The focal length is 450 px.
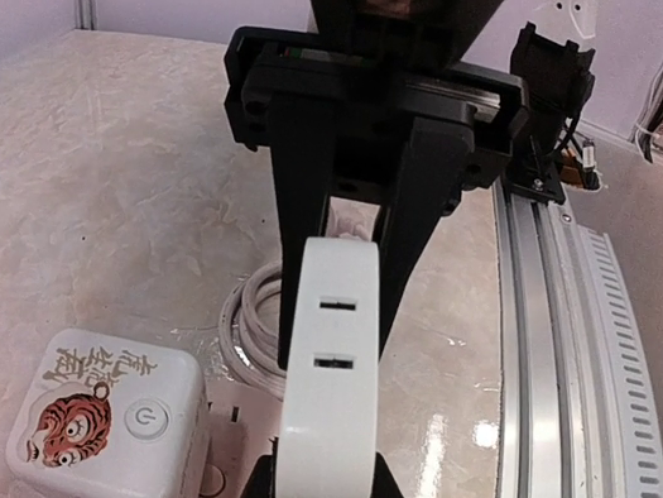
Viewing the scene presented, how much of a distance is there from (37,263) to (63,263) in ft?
0.069

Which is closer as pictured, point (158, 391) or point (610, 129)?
point (158, 391)

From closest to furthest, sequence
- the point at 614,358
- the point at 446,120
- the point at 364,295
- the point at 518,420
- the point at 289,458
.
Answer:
1. the point at 289,458
2. the point at 364,295
3. the point at 446,120
4. the point at 518,420
5. the point at 614,358

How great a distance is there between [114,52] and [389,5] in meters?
0.637

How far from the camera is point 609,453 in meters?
0.218

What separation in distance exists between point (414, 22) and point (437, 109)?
0.152 feet

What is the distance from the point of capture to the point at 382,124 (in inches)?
5.24

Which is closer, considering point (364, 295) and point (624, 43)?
point (364, 295)

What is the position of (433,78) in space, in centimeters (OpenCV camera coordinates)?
(3.2, -5.3, 13.1)

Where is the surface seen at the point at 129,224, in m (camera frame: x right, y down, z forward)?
(-0.147, -0.018, 0.302)

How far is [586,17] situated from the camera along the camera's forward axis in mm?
346

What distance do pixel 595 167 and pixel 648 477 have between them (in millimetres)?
391

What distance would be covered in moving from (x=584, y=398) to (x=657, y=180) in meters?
0.469

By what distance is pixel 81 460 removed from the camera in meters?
0.103

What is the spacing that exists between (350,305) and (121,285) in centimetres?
22.1

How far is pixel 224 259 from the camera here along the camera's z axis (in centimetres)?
29.3

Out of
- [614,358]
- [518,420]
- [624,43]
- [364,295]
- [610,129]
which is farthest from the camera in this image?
[610,129]

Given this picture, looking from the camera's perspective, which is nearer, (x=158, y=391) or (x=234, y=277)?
(x=158, y=391)

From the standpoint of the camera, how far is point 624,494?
196mm

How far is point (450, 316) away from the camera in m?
0.287

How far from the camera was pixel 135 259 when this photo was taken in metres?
0.279

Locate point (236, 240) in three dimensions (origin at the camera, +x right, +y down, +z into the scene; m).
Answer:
(-0.066, -0.006, 0.308)

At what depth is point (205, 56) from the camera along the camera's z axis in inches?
22.63
